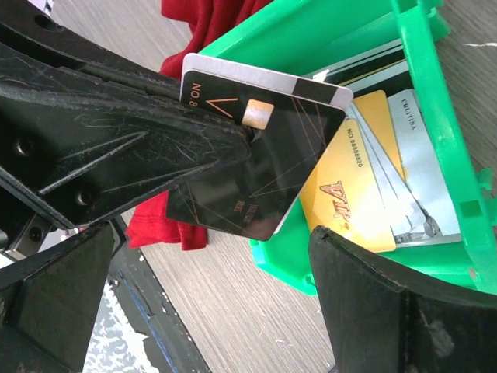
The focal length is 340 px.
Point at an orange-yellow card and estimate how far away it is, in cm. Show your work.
Position in the image: (341, 197)
Edge pixels: (303, 207), (375, 183)
Apparent size = √((375 − 303)² + (207 − 183)²) = 76 px
True size ≈ 5.1 cm
Depth = focal length × true size ÷ apparent size = 340 × 5.1 ÷ 76 = 22.8 cm
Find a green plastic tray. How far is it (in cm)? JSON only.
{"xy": [302, 34], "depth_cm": 19.8}
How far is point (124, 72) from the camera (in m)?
0.12
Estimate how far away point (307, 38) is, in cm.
20.4
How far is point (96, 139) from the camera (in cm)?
12.2
